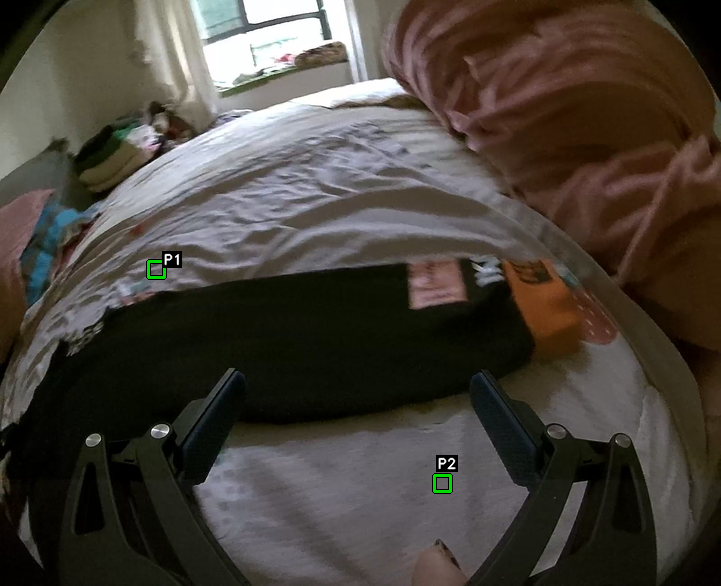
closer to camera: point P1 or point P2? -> Point P2
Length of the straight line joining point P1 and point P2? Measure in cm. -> Around 41.5 centimeters
